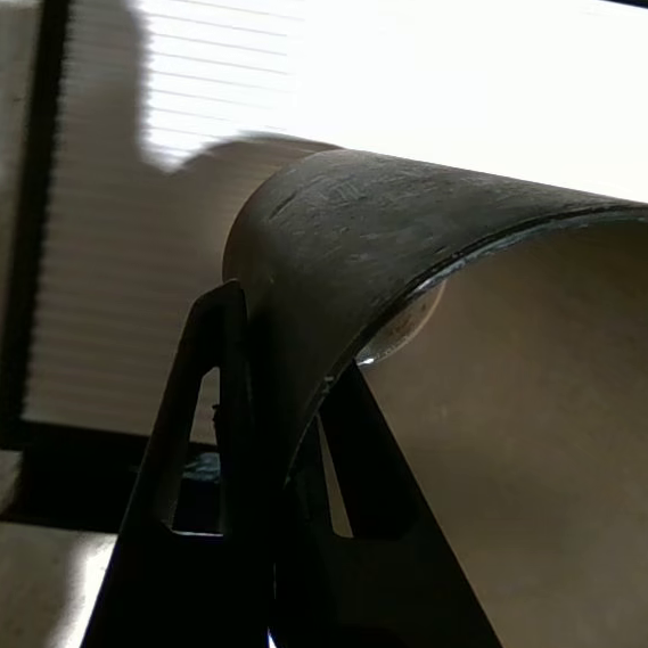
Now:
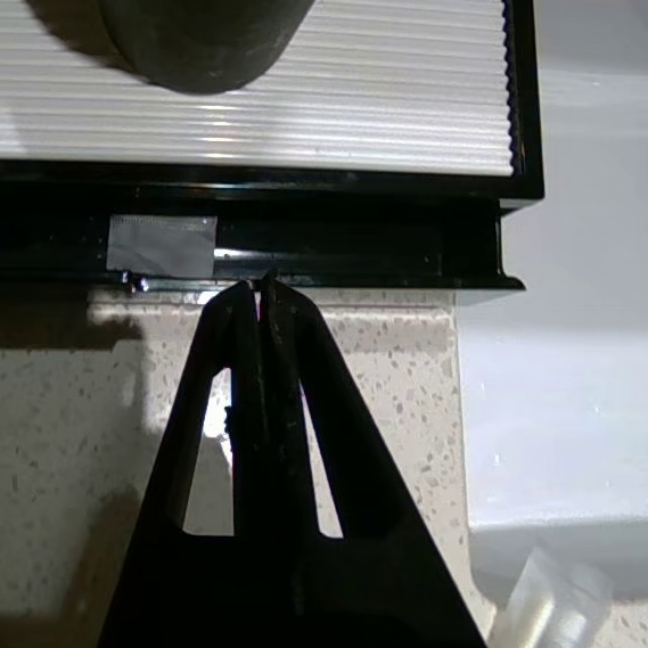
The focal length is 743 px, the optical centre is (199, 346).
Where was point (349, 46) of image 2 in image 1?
hidden
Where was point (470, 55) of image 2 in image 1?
hidden
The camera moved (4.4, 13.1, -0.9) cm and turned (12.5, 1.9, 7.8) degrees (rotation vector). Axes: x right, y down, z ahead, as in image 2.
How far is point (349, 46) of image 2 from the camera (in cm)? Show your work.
In image 1: hidden, so can't triangulate
Depth ≈ 23.1 cm
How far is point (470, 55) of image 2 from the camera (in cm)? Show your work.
In image 1: hidden, so can't triangulate
Depth ≈ 23.6 cm
